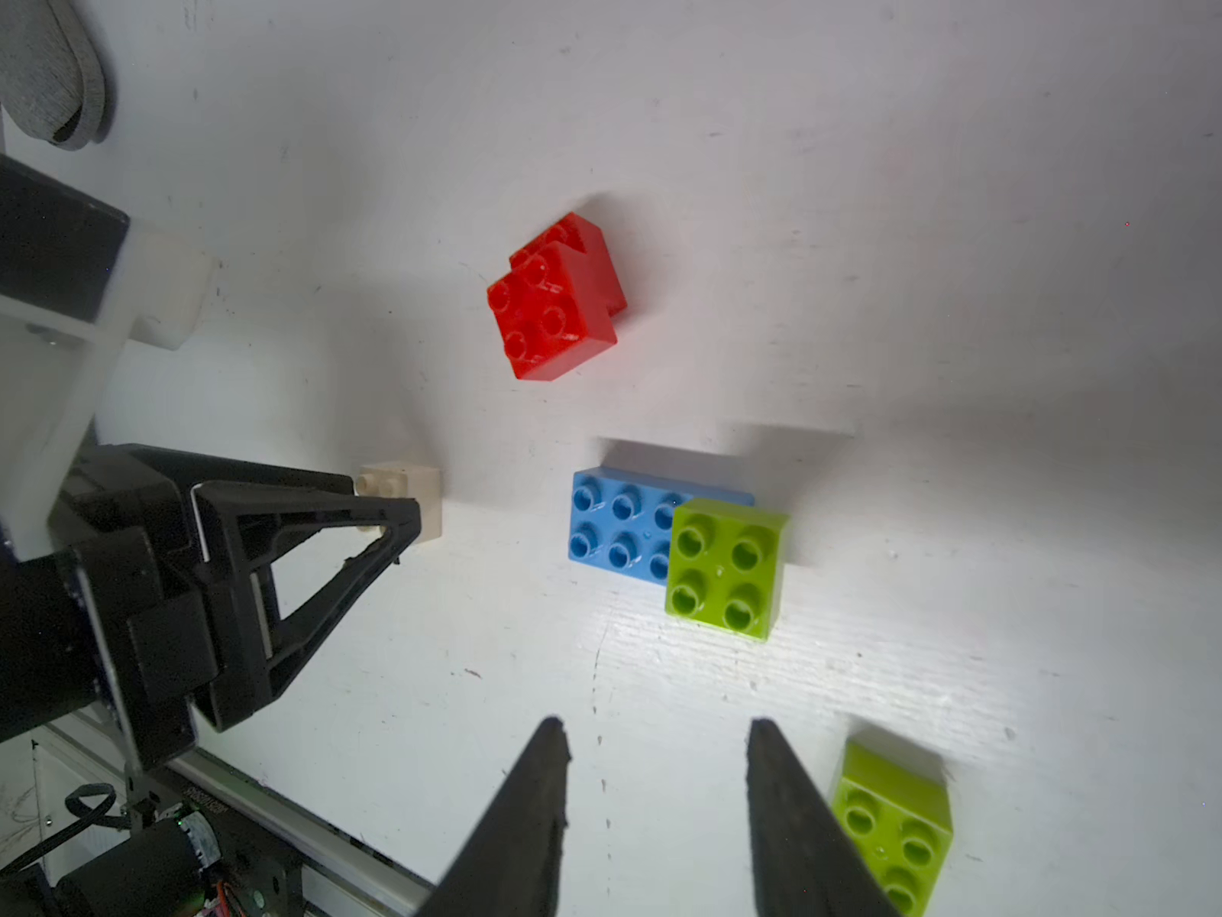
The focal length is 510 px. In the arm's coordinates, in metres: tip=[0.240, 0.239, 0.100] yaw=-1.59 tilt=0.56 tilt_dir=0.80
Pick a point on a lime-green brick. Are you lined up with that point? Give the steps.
Lime-green brick: pixel (723, 587)
Spot straight below the gripper: (728, 631)
Error right in the picture ≈ -0.003 m
Error up in the picture ≈ 0.011 m
Picture right, in the arm's axes = (cos(yaw), sin(yaw)) = (cos(-1.59), sin(-1.59)) = (-0.019, -1.000)
Picture up, in the arm's axes = (-sin(yaw), cos(yaw)) = (1.000, -0.019)
Move = error right · picture right + error up · picture up = -0.003 · (-0.019, -1.000) + 0.011 · (1.000, -0.019) = (0.011, 0.003) m
Goal = tip + move = (0.240, 0.239) + (0.011, 0.003) = (0.251, 0.242) m
Distance to move = √(0.011² + 0.003²) = 0.011 m
Lined up (within 0.02 m)? 0.011 < 0.02, so yes
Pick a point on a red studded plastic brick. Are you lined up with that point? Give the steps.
Red studded plastic brick: pixel (555, 300)
Spot straight below the gripper: (728, 631)
Error right in the picture ≈ -0.059 m
Error up in the picture ≈ 0.089 m
Picture right, in the arm's axes = (cos(yaw), sin(yaw)) = (cos(-1.59), sin(-1.59)) = (-0.019, -1.000)
Picture up, in the arm's axes = (-sin(yaw), cos(yaw)) = (1.000, -0.019)
Move = error right · picture right + error up · picture up = -0.059 · (-0.019, -1.000) + 0.089 · (1.000, -0.019) = (0.090, 0.057) m
Goal = tip + move = (0.240, 0.239) + (0.090, 0.057) = (0.330, 0.296) m
Distance to move = √(0.090² + 0.057²) = 0.107 m
Lined up (within 0.02 m)? 0.107 ≥ 0.02, so no
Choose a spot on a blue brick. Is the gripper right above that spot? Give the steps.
Blue brick: pixel (622, 520)
Spot straight below the gripper: (728, 631)
Error right in the picture ≈ -0.041 m
Error up in the picture ≈ 0.023 m
Picture right, in the arm's axes = (cos(yaw), sin(yaw)) = (cos(-1.59), sin(-1.59)) = (-0.019, -1.000)
Picture up, in the arm's axes = (-sin(yaw), cos(yaw)) = (1.000, -0.019)
Move = error right · picture right + error up · picture up = -0.041 · (-0.019, -1.000) + 0.023 · (1.000, -0.019) = (0.024, 0.041) m
Goal = tip + move = (0.240, 0.239) + (0.024, 0.041) = (0.264, 0.280) m
Distance to move = √(0.024² + 0.041²) = 0.048 m
Lined up (within 0.02 m)? 0.048 ≥ 0.02, so no
